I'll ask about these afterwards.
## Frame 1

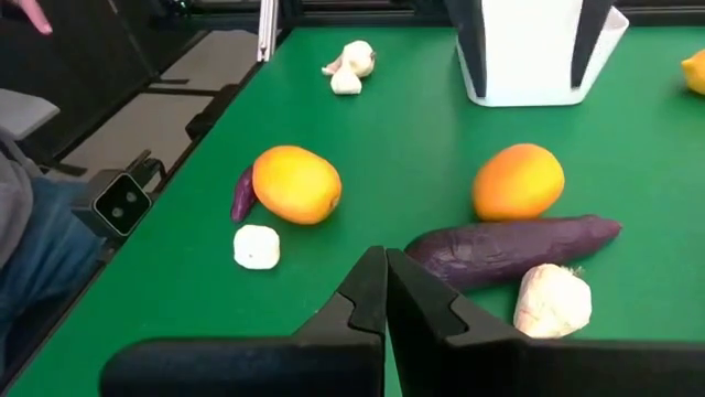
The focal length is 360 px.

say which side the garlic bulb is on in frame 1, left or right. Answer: Right
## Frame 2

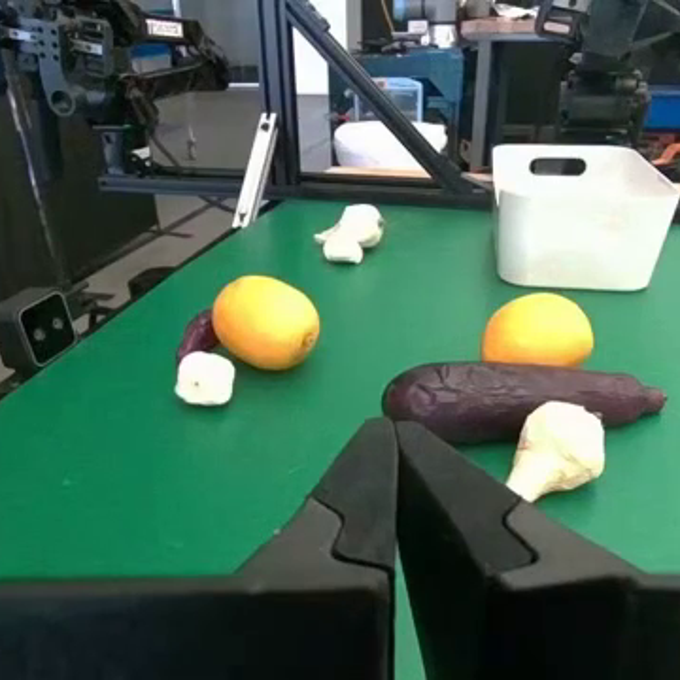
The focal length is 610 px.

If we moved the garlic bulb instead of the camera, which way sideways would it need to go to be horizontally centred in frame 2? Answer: Left
